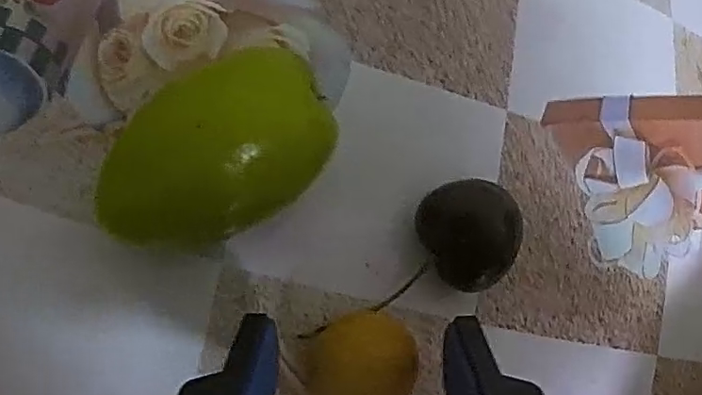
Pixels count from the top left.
If the small yellow fruit at (363, 358) stays put and the green fruit at (237, 137) is nudged sideways toward it, is the green fruit at (237, 137) nudged right or left?
(a) left
(b) right
b
If the camera were centred on the green fruit at (237, 137) and should pan to centre the small yellow fruit at (363, 358), which pan direction would be an error, left or right?
(a) left
(b) right
a
